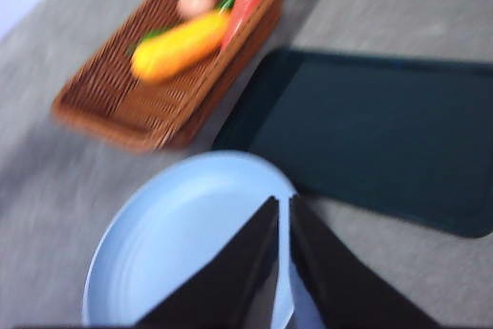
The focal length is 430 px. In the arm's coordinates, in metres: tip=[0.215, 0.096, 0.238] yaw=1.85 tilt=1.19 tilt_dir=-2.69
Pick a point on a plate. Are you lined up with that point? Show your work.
Plate: pixel (183, 240)
Spot straight below the gripper: below the picture
Error right in the picture ≈ -0.177 m
Error up in the picture ≈ 0.123 m
Picture right, in the arm's axes = (cos(yaw), sin(yaw)) = (cos(1.85), sin(1.85)) = (-0.276, 0.961)
Picture up, in the arm's axes = (-sin(yaw), cos(yaw)) = (-0.961, -0.276)
Move = error right × picture right + error up × picture up = -0.177 × (-0.276, 0.961) + 0.123 × (-0.961, -0.276) = (-0.069, -0.204) m
Goal = tip + move = (0.215, 0.096) + (-0.069, -0.204) = (0.146, -0.108) m
Distance to move = √((-0.069)² + (-0.204)²) = 0.215 m
Lined up (within 0.02 m)? 0.215 ≥ 0.02, so no
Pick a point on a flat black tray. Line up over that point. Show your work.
Flat black tray: pixel (380, 129)
Spot straight below the gripper: below the picture
Error right in the picture ≈ 0.013 m
Error up in the picture ≈ 0.188 m
Picture right, in the arm's axes = (cos(yaw), sin(yaw)) = (cos(1.85), sin(1.85)) = (-0.276, 0.961)
Picture up, in the arm's axes = (-sin(yaw), cos(yaw)) = (-0.961, -0.276)
Move = error right × picture right + error up × picture up = 0.013 × (-0.276, 0.961) + 0.188 × (-0.961, -0.276) = (-0.184, -0.039) m
Goal = tip + move = (0.215, 0.096) + (-0.184, -0.039) = (0.031, 0.057) m
Distance to move = √((-0.184)² + (-0.039)²) = 0.188 m
Lined up already (within 0.02 m)? 0.188 ≥ 0.02, so no
